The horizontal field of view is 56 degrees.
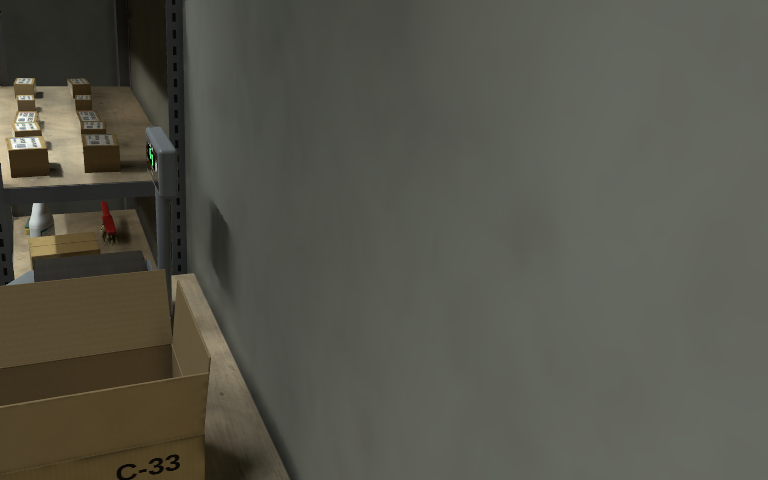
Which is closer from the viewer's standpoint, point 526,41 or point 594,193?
point 594,193

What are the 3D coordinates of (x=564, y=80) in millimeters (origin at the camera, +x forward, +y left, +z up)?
(486, -122, 108)

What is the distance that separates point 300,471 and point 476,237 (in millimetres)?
681

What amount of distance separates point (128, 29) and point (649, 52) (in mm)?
2539

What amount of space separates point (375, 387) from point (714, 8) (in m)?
0.571

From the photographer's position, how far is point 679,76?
1.309ft

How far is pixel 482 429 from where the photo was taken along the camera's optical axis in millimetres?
623

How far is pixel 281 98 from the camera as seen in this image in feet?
3.463

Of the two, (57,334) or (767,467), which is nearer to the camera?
(767,467)

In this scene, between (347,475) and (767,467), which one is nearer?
(767,467)

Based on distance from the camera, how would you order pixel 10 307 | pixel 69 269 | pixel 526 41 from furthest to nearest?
pixel 69 269, pixel 10 307, pixel 526 41

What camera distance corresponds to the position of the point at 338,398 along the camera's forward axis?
37.31 inches

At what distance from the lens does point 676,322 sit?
0.417 metres

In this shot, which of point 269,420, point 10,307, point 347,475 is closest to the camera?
point 347,475

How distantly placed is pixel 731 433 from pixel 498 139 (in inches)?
10.68

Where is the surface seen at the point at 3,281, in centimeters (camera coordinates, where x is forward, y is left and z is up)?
(174.0, 92.2, -10.1)

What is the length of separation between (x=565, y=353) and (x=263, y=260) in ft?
2.595

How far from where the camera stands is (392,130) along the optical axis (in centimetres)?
73.1

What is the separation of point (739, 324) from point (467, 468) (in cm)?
33.9

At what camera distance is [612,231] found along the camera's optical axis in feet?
1.501

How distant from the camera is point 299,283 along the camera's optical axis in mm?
1056

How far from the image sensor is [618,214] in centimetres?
45.1

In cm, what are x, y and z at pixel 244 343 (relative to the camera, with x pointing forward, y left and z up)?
(140.8, 27.4, -20.3)
